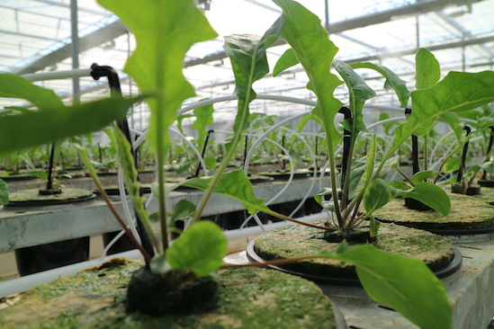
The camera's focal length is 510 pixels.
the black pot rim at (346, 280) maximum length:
7 inches
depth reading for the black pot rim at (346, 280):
17 inches
